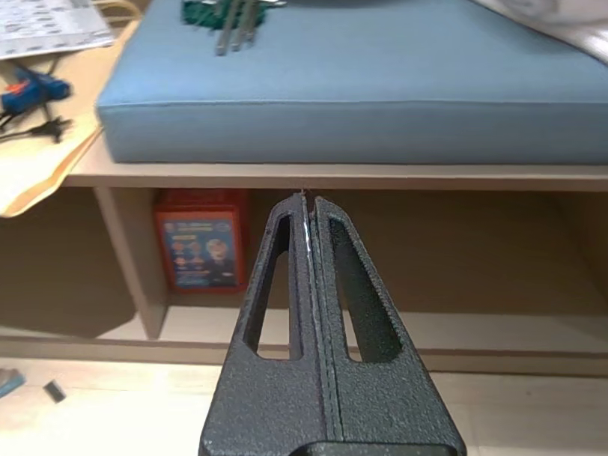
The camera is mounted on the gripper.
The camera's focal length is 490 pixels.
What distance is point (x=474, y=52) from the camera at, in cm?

It's roughly 58.2 centimetres from the lens.

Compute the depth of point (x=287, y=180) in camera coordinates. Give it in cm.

Looks like 57.0 centimetres.

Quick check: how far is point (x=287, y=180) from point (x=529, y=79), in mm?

~283 millimetres

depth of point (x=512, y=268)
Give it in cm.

That's 93.5 centimetres.

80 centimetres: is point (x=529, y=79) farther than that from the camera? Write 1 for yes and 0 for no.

0

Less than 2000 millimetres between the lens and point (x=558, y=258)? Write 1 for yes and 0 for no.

1

